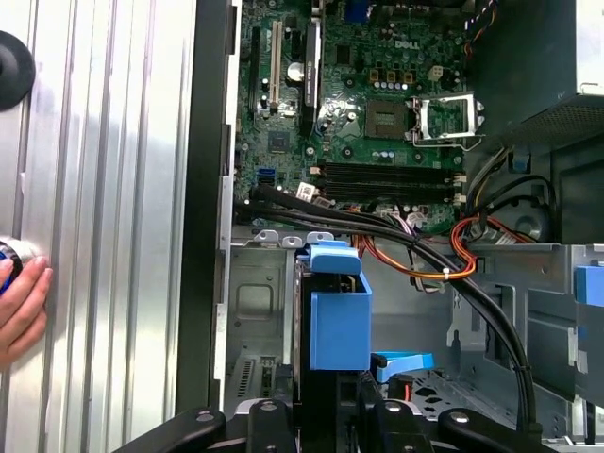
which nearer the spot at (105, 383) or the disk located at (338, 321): disk located at (338, 321)
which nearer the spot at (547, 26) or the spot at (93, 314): spot at (547, 26)
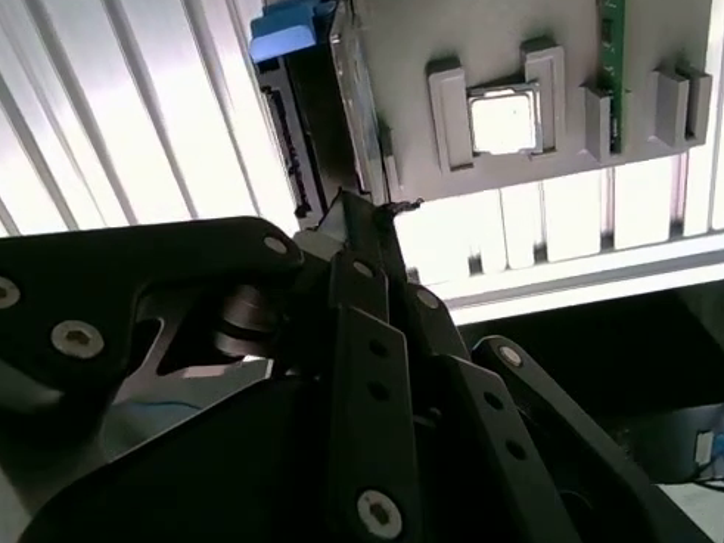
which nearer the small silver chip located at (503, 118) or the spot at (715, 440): small silver chip located at (503, 118)
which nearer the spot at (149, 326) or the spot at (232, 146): spot at (149, 326)
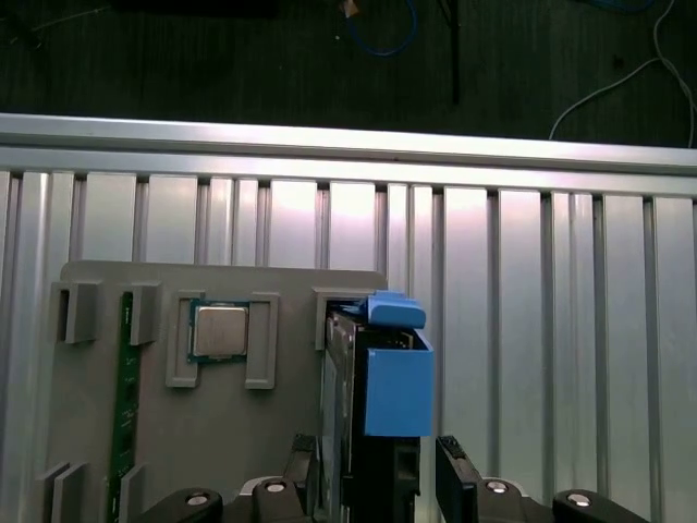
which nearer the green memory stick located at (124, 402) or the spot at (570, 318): green memory stick located at (124, 402)
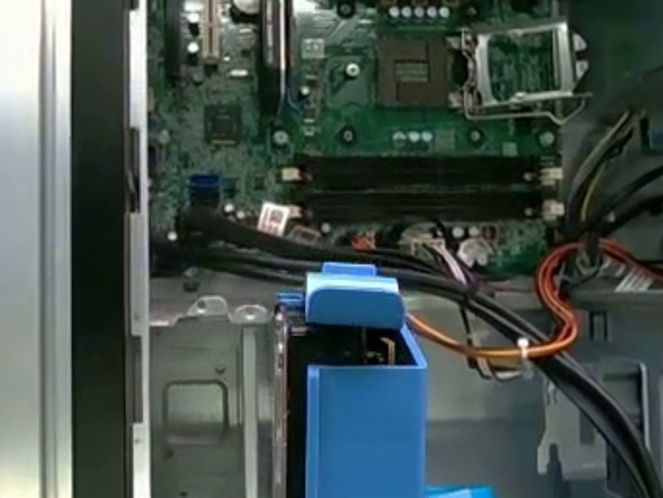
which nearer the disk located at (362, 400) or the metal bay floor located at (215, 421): disk
